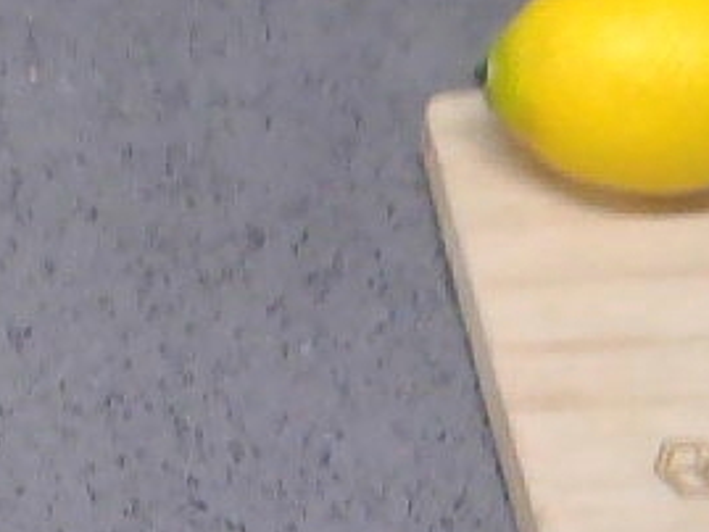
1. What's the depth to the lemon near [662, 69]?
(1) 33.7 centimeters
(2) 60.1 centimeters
(1)
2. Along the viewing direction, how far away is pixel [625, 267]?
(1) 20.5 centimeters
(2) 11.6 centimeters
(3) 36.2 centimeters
(3)
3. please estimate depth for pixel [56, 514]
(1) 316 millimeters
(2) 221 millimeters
(1)
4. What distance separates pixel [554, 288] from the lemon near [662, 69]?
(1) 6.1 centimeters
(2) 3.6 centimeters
(1)
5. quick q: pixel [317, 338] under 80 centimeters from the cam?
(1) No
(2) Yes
(2)
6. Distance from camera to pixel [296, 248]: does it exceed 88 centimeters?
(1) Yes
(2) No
(2)
